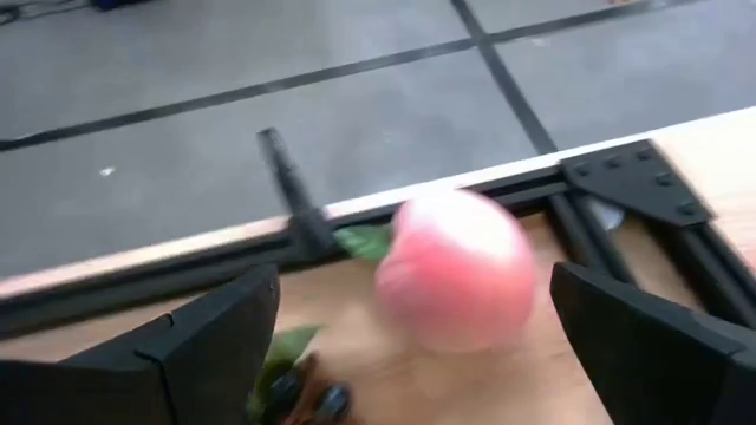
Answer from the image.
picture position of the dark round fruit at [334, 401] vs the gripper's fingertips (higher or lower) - Lower.
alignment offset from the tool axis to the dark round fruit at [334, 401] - Left 0.03 meters, down 0.08 meters.
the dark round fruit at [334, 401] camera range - 0.17 meters.
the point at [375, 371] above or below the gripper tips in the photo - Below.
